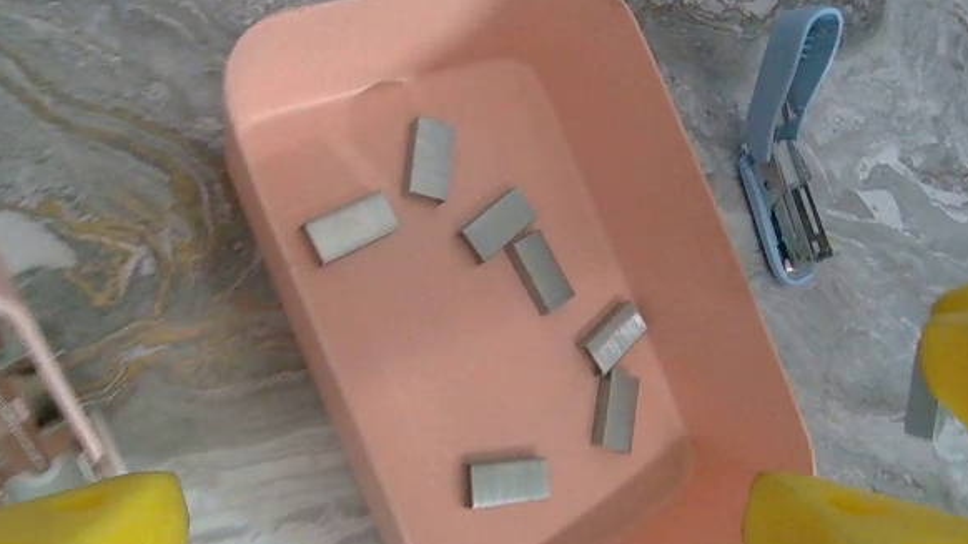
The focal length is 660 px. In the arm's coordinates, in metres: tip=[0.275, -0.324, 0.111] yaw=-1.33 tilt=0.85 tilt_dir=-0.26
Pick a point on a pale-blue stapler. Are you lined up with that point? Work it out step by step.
Pale-blue stapler: at (787, 145)
Spot straight below the gripper: (297, 480)
Offset right in the picture: about 0.190 m
Offset up in the picture: about 0.129 m
Picture right, in the arm's axes = (cos(yaw), sin(yaw)) = (cos(-1.33), sin(-1.33)) = (0.238, -0.971)
Picture up, in the arm's axes = (-sin(yaw), cos(yaw)) = (0.971, 0.238)
Move = offset right * picture right + offset up * picture up = 0.190 * (0.238, -0.971) + 0.129 * (0.971, 0.238) = (0.170, -0.154) m
Goal = tip + move = (0.275, -0.324) + (0.170, -0.154) = (0.445, -0.478) m
Distance to move = sqrt(0.170^2 + (-0.154)^2) = 0.229 m
Lined up (within 0.02 m)? 0.229 >= 0.02, so no
